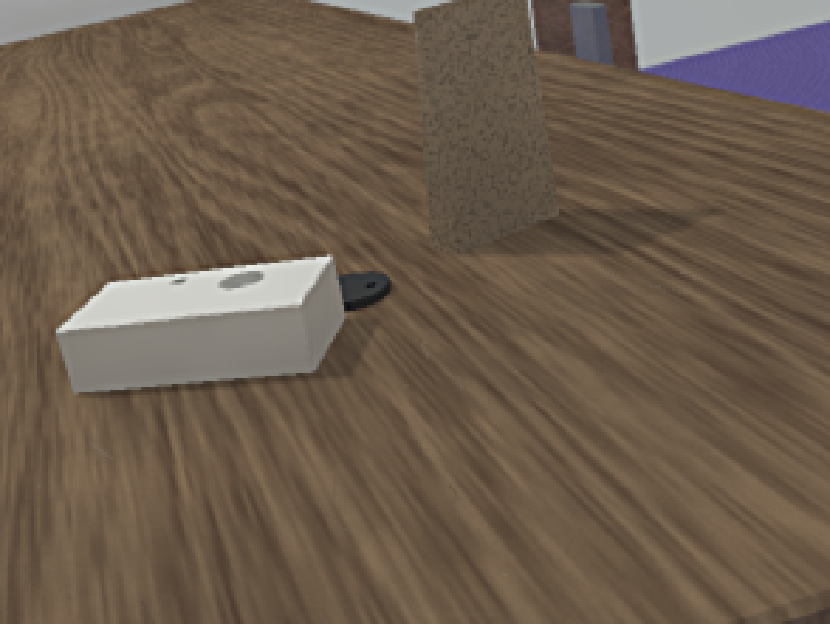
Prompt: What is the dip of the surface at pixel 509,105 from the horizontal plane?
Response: 90 degrees

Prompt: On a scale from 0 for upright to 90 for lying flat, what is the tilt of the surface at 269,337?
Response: 0 degrees

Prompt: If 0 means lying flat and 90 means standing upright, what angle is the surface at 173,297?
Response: 1 degree

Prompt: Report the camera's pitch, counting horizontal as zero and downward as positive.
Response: 20 degrees

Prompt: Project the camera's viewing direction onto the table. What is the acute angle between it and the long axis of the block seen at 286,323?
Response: 76 degrees

